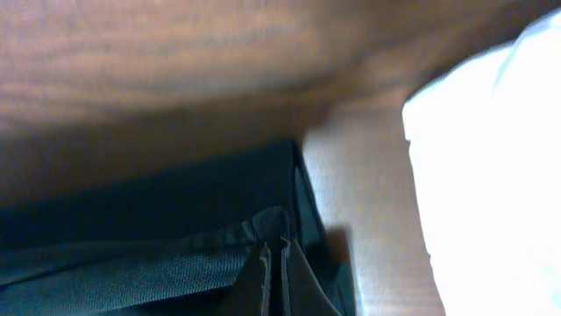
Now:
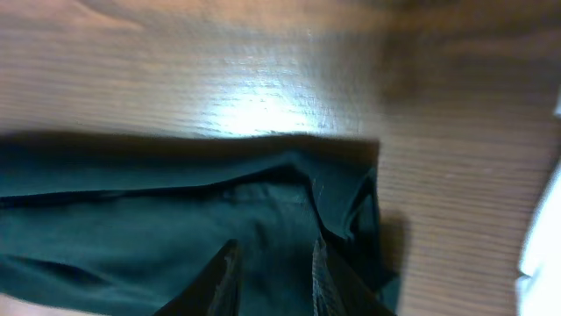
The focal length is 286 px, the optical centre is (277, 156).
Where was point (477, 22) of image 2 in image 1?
[344, 93]
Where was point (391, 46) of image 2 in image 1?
[300, 112]
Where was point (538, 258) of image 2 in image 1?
[432, 237]
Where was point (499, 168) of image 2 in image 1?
[388, 179]
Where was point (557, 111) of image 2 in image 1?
[406, 137]
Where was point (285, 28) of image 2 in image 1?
[233, 110]
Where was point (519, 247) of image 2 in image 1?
[422, 234]
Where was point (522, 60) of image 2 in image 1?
[376, 110]
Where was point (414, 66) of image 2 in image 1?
[316, 122]
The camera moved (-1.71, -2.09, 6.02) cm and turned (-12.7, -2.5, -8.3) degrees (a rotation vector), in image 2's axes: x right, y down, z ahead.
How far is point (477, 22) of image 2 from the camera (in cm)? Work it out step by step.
Same point in image 1: (344, 93)
Lens distortion: small
With the camera's turn undone = (344, 93) rotated by (12.7, 2.5, 8.3) degrees = (377, 33)
Disparity in x = 377 - 477 = -100 px
Pixels from centre = 377 - 277 = 100 px
Depth = (focal length * move right - pixels from centre * move ahead) / disparity = (286 * (-1.71) - 100 * 6.02) / (-100) = (-489.06 - 602) / (-100) = -1091.06 / (-100) = 10.9 cm
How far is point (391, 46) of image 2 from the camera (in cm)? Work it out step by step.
Same point in image 1: (300, 112)
Lens distortion: small
With the camera's turn undone = (300, 112) rotated by (12.7, 2.5, 8.3) degrees = (326, 49)
Disparity in x = 326 - 391 = -65 px
Pixels from centre = 326 - 277 = 49 px
Depth = (focal length * move right - pixels from centre * move ahead) / disparity = (286 * (-1.71) - 49 * 6.02) / (-65) = (-489.06 - 294.98) / (-65) = -784.04 / (-65) = 12.1 cm
